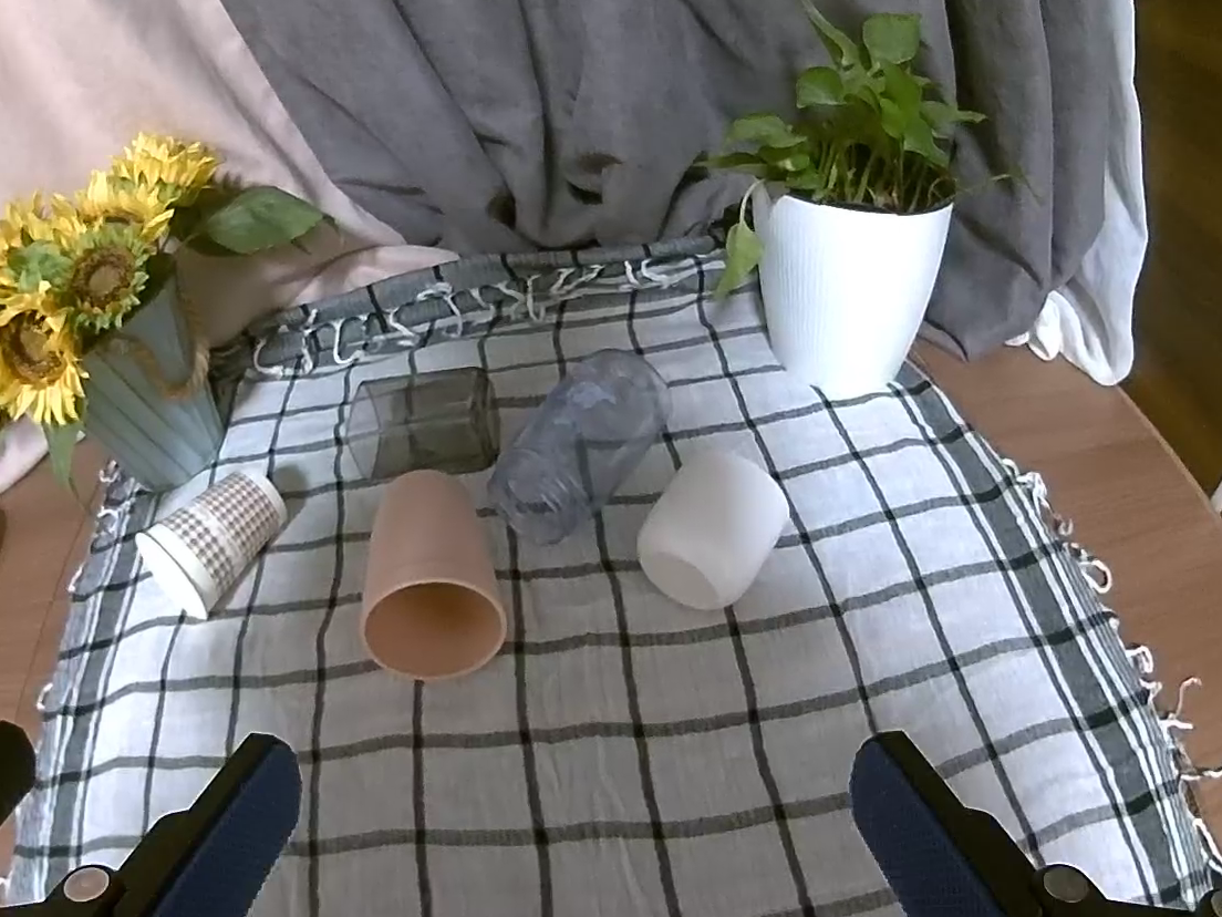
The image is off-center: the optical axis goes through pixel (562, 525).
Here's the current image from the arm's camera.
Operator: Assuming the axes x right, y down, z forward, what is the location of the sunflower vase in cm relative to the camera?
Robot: -33.4, -9.3, 45.9
